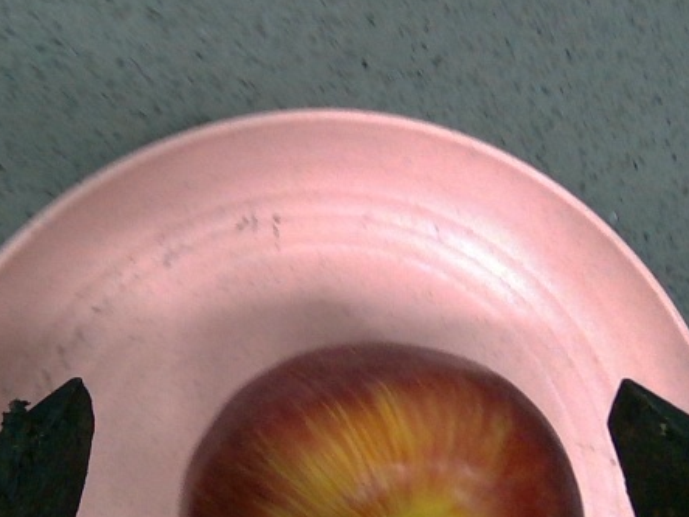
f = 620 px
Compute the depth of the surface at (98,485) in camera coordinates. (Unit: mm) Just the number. 144
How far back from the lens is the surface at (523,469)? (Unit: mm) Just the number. 103
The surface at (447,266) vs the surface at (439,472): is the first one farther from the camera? Yep
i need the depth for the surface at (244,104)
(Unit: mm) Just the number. 187
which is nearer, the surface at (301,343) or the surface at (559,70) surface at (301,343)
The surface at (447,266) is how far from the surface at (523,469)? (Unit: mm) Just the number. 89
